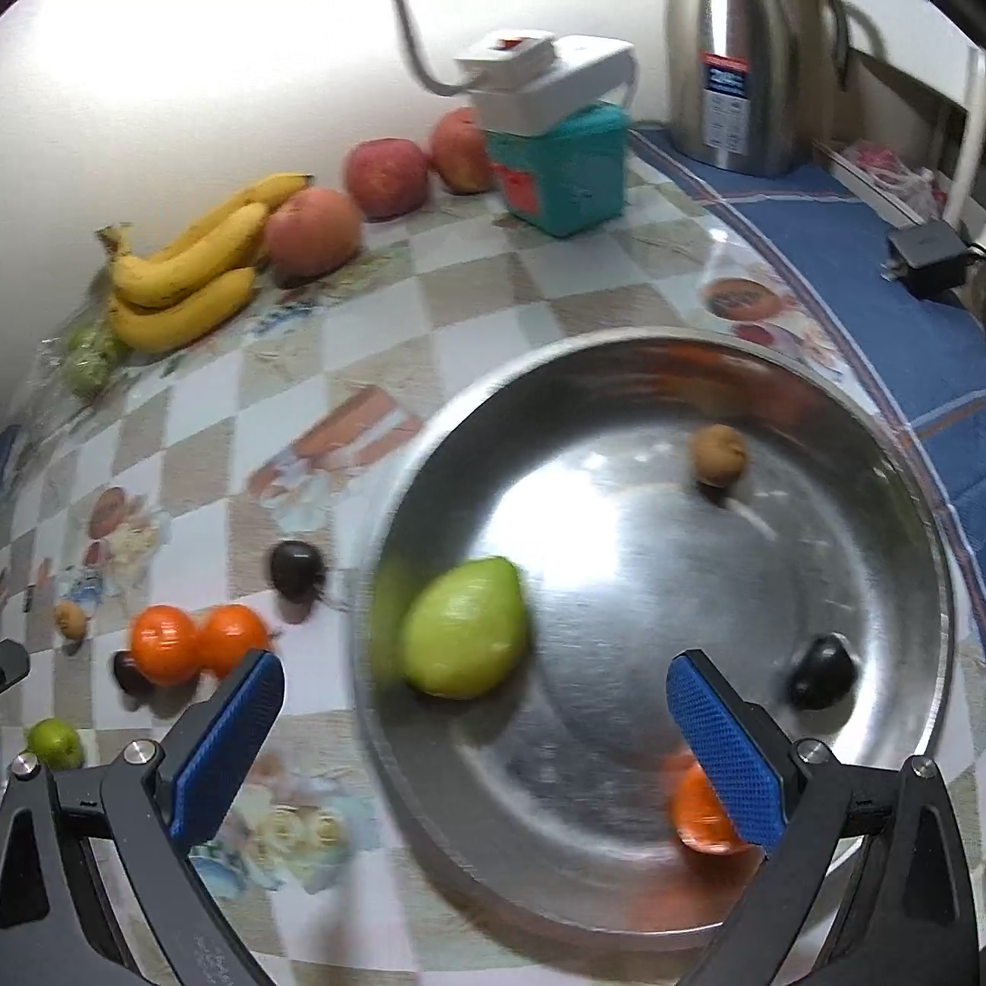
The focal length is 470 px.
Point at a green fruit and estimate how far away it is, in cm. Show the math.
Position in the image: (467, 624)
Endpoints: (450, 570), (477, 696)
Span in the image = sqrt((477 - 450)**2 + (696 - 570)**2) = 129 px
True span ~ 4.3 cm
Distance = focal length * true span / span in the image = 470 * 4.3 / 129 = 15.7 cm
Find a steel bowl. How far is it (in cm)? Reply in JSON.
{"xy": [531, 796], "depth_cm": 14.6}
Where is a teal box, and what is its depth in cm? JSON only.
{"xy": [560, 179], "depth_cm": 21.9}
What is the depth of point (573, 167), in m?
0.21
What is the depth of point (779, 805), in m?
0.05
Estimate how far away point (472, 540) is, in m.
0.19
